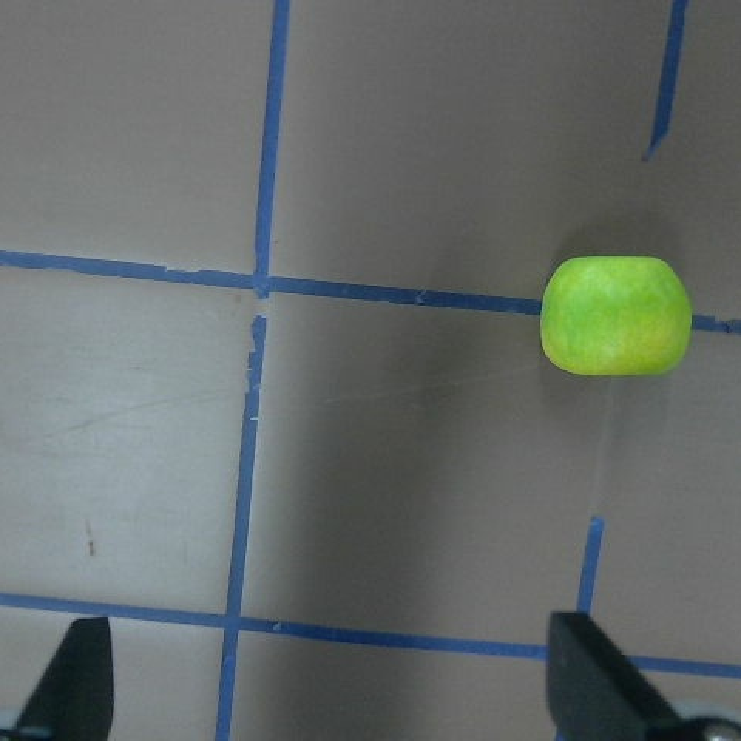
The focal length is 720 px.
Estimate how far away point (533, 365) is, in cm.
47.3
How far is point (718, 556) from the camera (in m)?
0.486
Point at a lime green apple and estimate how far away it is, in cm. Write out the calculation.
Location: (616, 312)
Edge pixels: (615, 257), (615, 374)
Apparent span = 374 - 257 = 117 px
Actual span ~ 6.8 cm
Distance = focal length * actual span / apparent span = 720 * 6.8 / 117 = 41.8 cm
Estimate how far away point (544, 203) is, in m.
0.460
